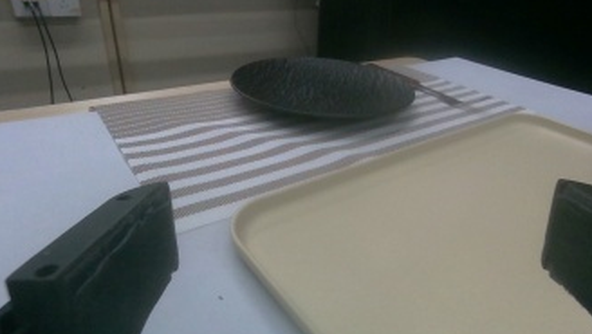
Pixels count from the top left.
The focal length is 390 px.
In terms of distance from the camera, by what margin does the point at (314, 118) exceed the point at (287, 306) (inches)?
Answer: about 8.9 in
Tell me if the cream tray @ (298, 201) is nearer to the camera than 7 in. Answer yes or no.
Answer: no
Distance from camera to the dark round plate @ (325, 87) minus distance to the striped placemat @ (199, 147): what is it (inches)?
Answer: about 5.3 in
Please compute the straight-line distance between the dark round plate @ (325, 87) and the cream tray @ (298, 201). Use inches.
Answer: about 9.6 in
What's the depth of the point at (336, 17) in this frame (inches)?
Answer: about 64.2 in
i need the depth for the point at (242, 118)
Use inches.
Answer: about 15.8 in
